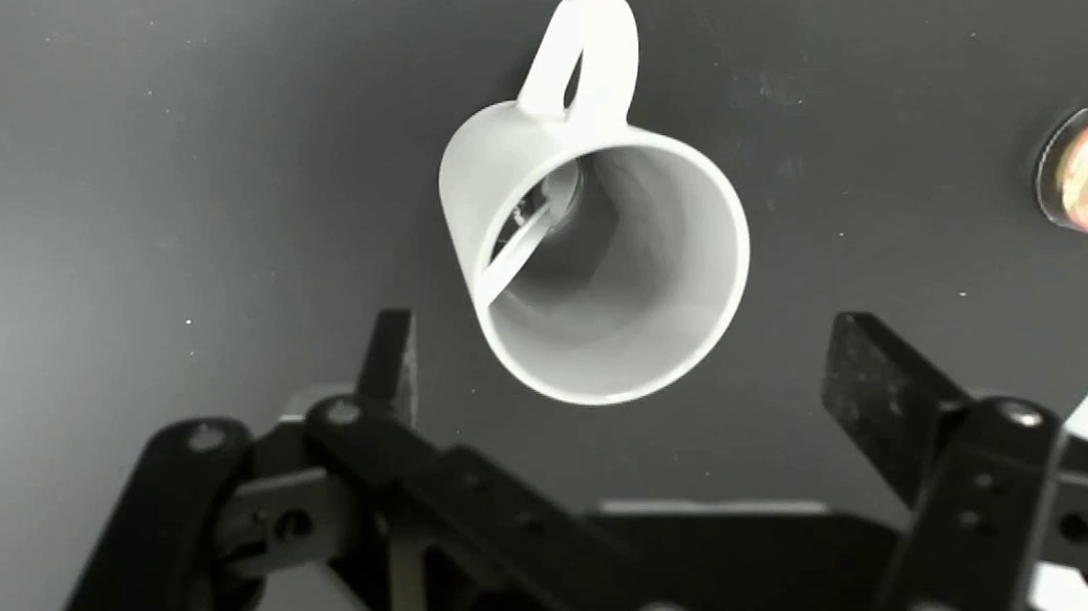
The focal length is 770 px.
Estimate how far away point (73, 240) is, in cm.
31.8
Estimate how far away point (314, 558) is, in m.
0.116
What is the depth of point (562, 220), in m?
0.349
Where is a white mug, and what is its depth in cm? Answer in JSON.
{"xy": [596, 221], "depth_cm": 35.3}
